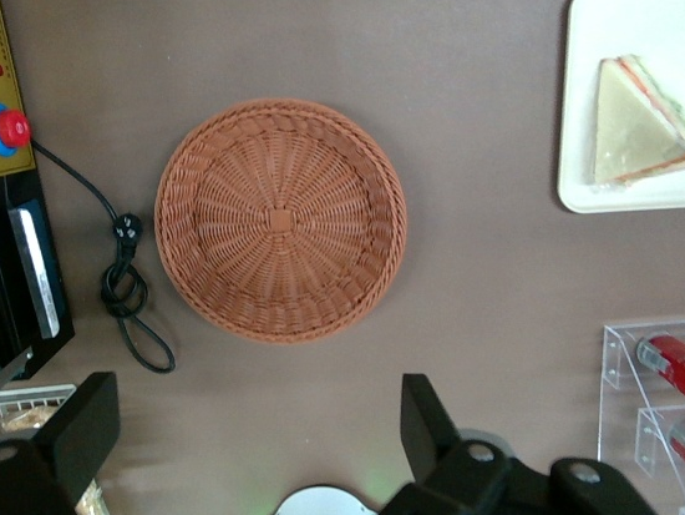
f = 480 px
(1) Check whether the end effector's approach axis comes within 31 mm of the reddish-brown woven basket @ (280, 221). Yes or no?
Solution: yes
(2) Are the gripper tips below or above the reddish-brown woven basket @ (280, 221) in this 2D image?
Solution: below
